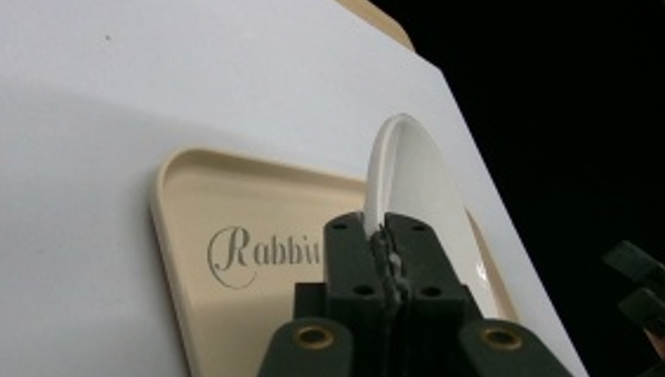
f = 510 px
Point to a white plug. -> no white plug visible
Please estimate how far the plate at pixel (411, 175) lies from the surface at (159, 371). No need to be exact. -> 126 mm
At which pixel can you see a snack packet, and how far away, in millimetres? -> not in this picture
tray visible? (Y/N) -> Y
